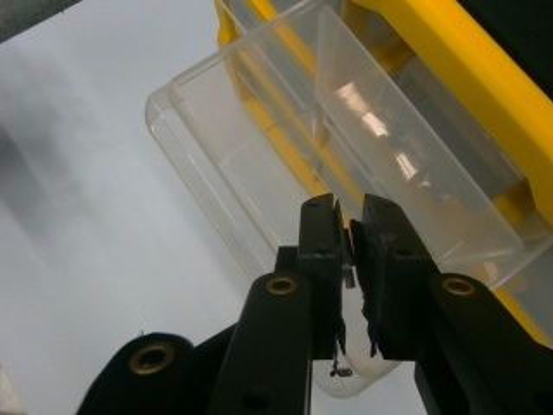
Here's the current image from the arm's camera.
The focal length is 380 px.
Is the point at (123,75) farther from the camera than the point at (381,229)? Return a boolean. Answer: True
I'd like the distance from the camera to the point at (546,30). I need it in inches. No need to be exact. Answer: 4 inches
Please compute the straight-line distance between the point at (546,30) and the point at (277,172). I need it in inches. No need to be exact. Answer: 13 inches
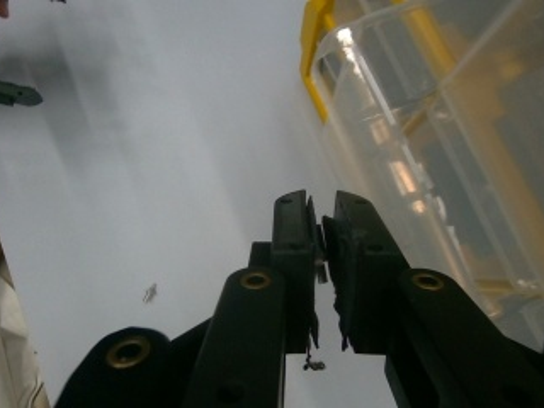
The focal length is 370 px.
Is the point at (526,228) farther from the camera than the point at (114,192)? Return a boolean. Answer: False
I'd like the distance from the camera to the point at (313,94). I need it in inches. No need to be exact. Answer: 16 inches
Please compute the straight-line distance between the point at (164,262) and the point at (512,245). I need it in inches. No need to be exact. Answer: 12 inches
